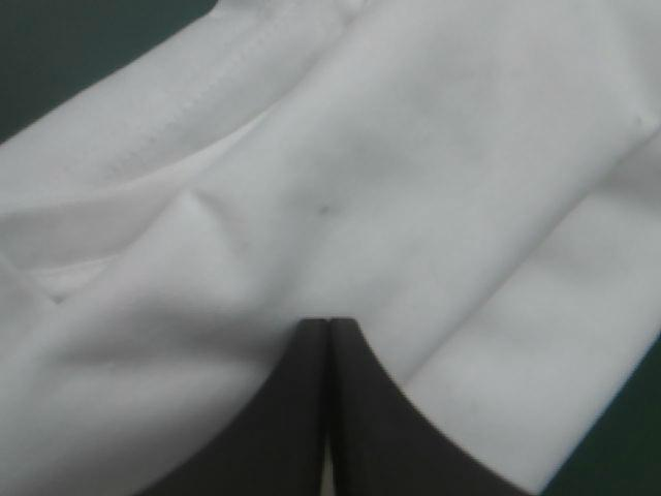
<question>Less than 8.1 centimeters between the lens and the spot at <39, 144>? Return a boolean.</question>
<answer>False</answer>
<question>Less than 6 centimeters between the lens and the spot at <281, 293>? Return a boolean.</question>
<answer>False</answer>
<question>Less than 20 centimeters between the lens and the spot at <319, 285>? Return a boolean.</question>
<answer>True</answer>
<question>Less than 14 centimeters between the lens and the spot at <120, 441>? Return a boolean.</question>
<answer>True</answer>
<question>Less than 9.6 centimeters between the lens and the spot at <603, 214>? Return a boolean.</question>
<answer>False</answer>
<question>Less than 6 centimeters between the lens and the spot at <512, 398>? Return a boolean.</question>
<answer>False</answer>
